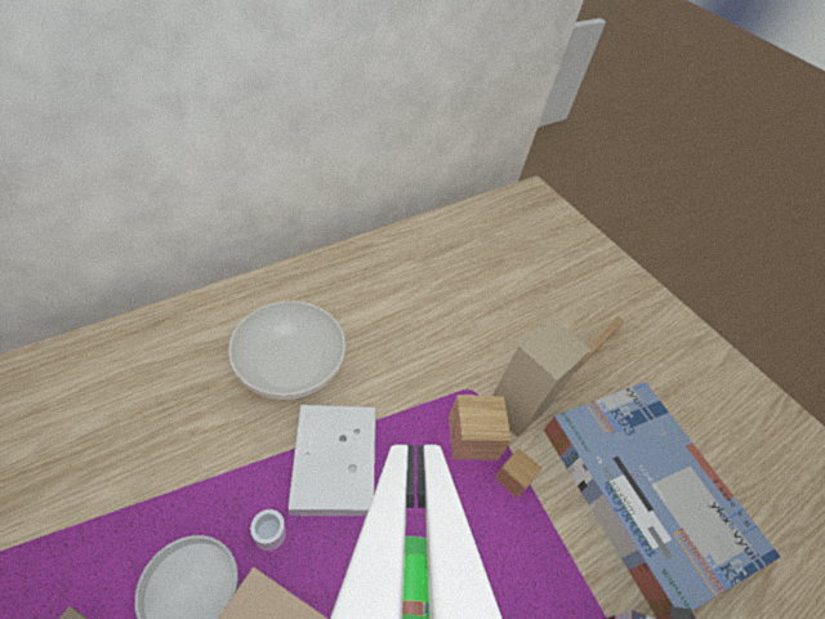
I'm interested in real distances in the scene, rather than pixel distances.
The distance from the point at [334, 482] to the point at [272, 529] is 7.3 cm.
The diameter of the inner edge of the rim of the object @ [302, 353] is 13.0 cm.
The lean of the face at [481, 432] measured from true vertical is 90°.
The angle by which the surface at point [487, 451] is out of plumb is 0°.
